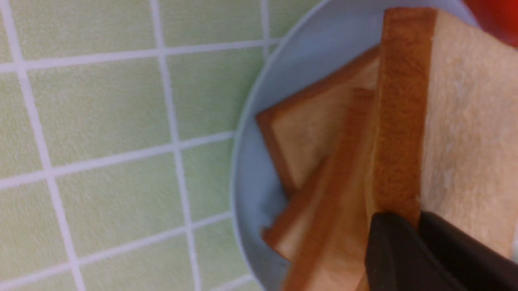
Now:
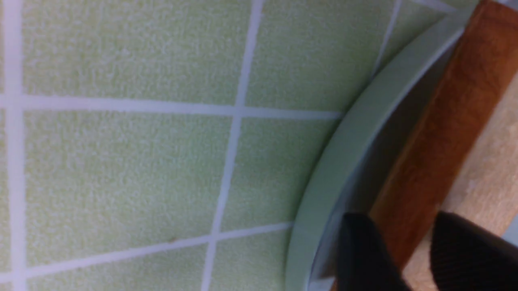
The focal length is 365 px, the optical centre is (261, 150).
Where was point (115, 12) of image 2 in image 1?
out of view
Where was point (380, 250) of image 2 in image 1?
on the gripper
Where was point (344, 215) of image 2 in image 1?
on the gripper
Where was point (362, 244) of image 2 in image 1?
on the gripper
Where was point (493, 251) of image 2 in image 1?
on the gripper
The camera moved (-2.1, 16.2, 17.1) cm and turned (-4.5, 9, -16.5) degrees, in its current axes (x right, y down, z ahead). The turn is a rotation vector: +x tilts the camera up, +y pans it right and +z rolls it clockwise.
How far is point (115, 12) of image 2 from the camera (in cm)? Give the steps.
Match in image 1: out of view, so can't triangulate
Depth by eye ≈ 7.0 cm
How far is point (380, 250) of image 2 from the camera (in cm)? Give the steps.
Match in image 1: it moves with the camera, so can't triangulate
Depth by eye ≈ 9.0 cm
